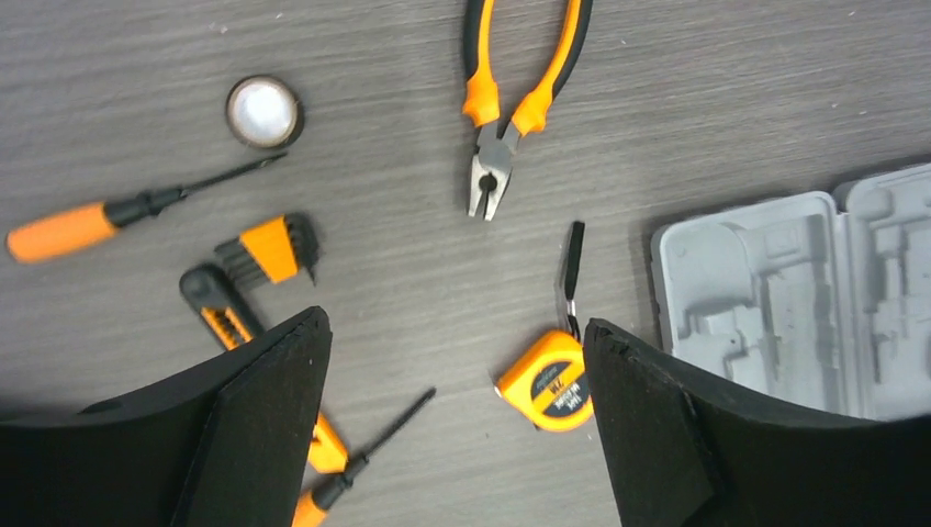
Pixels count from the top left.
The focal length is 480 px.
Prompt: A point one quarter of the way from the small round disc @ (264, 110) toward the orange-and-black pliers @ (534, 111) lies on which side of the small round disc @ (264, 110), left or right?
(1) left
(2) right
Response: 2

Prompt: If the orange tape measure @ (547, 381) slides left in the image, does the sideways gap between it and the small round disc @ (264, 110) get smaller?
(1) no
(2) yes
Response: 2

